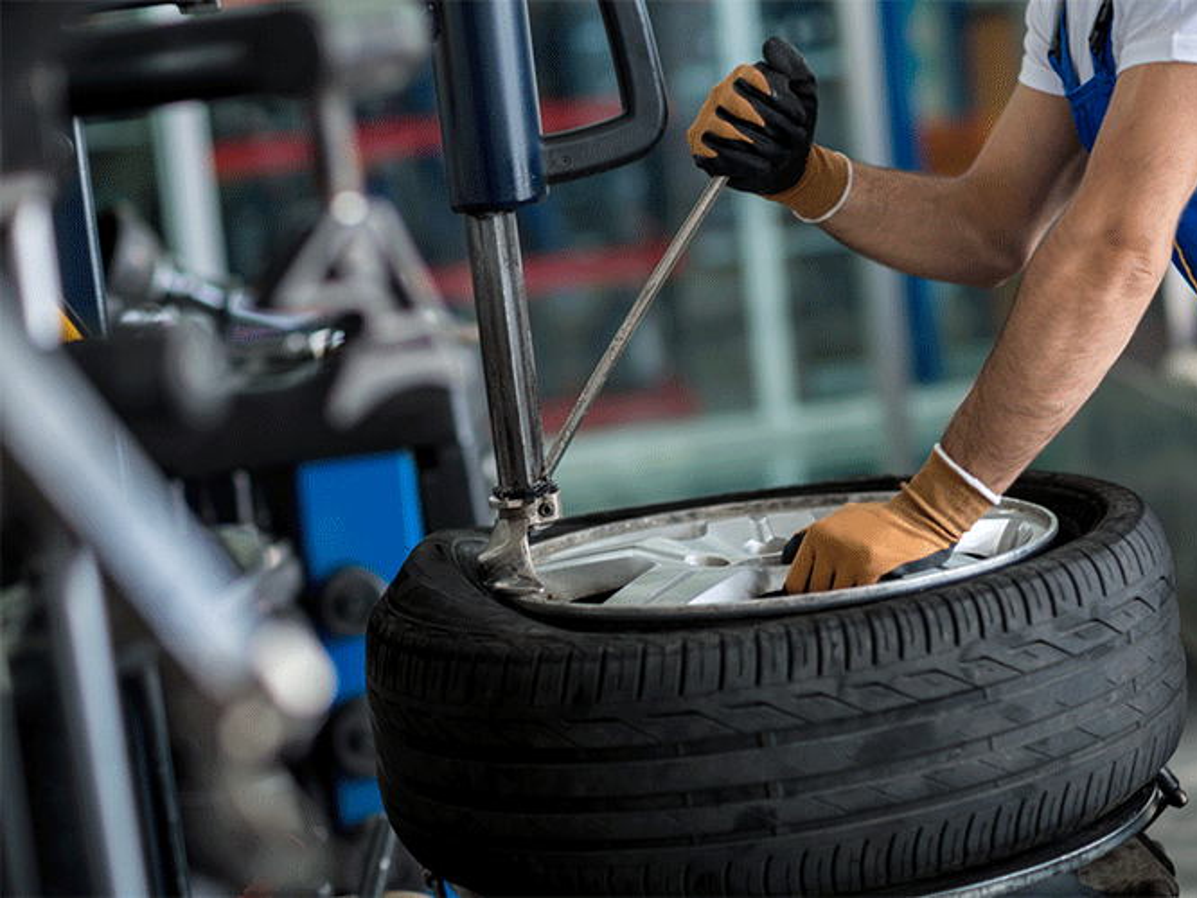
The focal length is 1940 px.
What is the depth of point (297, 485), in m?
1.91
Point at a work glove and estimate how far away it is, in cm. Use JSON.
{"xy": [890, 530], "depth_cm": 141.0}
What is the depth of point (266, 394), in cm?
182.2
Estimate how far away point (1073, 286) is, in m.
1.42
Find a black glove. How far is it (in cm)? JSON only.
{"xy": [759, 123], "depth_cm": 168.2}
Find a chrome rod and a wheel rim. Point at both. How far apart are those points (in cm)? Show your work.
Chrome rod: pixel (631, 320), depth ≈ 148.8 cm
Wheel rim: pixel (750, 555), depth ≈ 152.7 cm
Offset across the image ≈ 20.4 cm
Depth offset = 152.7 - 148.8 = 3.9 cm
Straight-line distance = sqrt(offset across the image^2 + depth offset^2) = sqrt(20.4^2 + 3.9^2) = 20.8 cm
